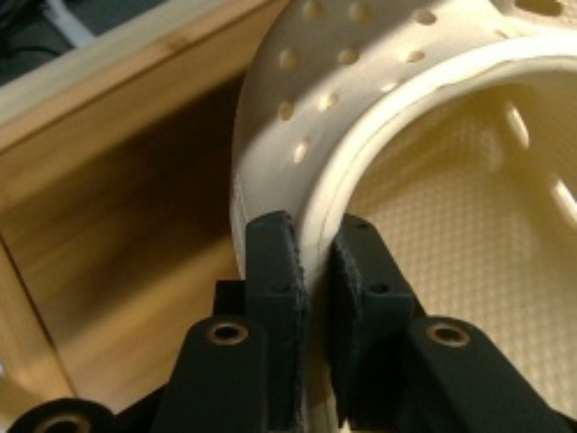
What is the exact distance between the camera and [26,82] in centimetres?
31.0

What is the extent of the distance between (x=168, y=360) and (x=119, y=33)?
0.768 feet

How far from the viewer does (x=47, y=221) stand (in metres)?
0.242

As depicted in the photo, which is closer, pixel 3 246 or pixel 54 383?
pixel 54 383

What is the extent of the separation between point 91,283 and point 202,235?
0.054 meters

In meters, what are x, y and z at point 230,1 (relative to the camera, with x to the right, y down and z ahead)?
(-0.040, -0.146, 0.339)

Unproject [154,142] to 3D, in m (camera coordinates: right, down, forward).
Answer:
(-0.072, -0.040, 0.267)

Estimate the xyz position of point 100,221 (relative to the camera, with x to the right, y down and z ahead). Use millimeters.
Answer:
(-91, 2, 239)

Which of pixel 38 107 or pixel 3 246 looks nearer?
pixel 3 246

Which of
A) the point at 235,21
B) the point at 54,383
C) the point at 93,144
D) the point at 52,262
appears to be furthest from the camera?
the point at 235,21

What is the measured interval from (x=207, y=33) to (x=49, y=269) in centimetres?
18.0

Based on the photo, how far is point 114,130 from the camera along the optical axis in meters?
0.275

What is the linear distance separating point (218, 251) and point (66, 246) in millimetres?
75

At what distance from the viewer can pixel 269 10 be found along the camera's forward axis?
12.91 inches

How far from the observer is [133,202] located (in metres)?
0.244

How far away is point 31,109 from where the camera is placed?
294 mm

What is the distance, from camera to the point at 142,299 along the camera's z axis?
21.2 cm

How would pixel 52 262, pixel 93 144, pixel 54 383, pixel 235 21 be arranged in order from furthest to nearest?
pixel 235 21
pixel 93 144
pixel 52 262
pixel 54 383

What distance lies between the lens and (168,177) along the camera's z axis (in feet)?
0.825

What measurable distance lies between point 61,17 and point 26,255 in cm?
167.7

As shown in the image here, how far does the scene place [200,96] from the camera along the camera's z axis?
11.22 inches

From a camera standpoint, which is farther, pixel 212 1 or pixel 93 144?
pixel 212 1

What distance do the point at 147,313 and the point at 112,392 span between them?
0.111ft
